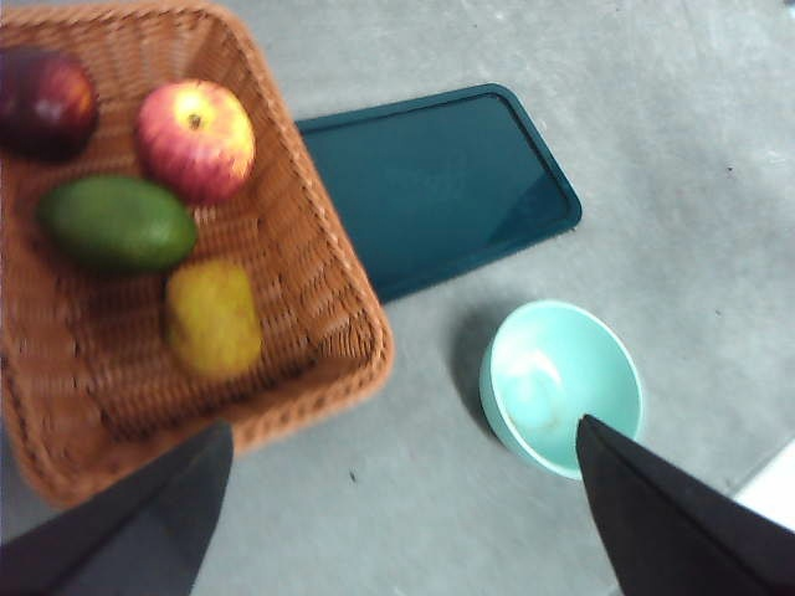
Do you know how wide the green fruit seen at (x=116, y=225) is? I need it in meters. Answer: In reality, the green fruit seen at (x=116, y=225) is 0.055 meters wide.
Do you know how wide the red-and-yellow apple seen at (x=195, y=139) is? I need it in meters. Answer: In reality, the red-and-yellow apple seen at (x=195, y=139) is 0.068 meters wide.
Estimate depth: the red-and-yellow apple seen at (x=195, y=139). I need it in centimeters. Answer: The distance from the camera to the red-and-yellow apple seen at (x=195, y=139) is 33.5 centimeters.
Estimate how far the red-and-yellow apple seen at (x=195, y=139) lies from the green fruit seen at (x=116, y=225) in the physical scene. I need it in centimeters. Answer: The vector from the green fruit seen at (x=116, y=225) to the red-and-yellow apple seen at (x=195, y=139) has a length of 6.8 centimeters.
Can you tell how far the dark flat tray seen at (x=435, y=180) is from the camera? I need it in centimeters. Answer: The dark flat tray seen at (x=435, y=180) appears at a camera distance of 48.1 centimeters.
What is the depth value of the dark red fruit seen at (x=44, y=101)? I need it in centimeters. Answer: The depth of the dark red fruit seen at (x=44, y=101) is 32.2 centimeters.
